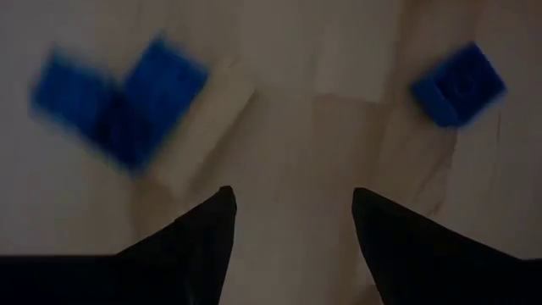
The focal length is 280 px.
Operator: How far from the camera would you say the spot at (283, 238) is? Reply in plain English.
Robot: The distance between the lens and the spot at (283, 238) is 16.6 centimeters.
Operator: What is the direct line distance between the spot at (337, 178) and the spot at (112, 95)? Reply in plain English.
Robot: The distance separating the spot at (337, 178) and the spot at (112, 95) is roughly 13.0 centimeters.
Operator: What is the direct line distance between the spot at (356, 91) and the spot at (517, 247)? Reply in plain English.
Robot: From the spot at (356, 91) to the spot at (517, 247) it is 14.6 centimeters.
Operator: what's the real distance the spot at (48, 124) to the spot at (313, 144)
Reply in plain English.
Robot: The Euclidean distance from the spot at (48, 124) to the spot at (313, 144) measures 15.2 centimeters.
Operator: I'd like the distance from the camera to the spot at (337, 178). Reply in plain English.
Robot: Along the camera's viewing axis, the spot at (337, 178) is 16.5 centimeters out.
